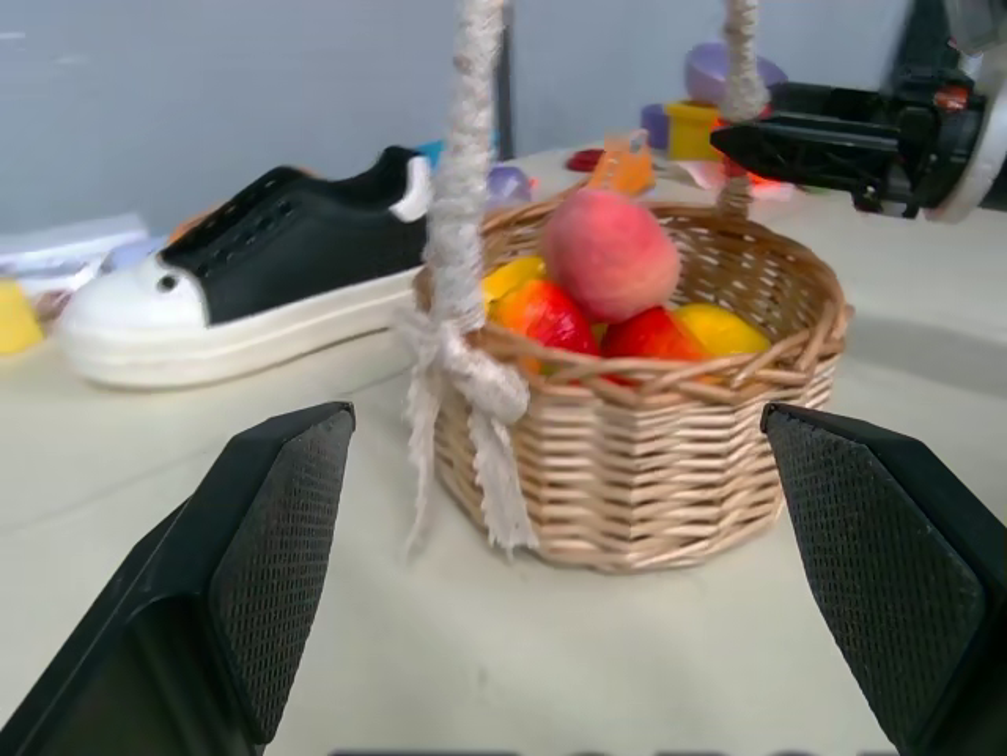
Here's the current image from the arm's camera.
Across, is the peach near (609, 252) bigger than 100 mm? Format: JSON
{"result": false}
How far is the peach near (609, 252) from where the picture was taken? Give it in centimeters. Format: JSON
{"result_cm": 27.7}
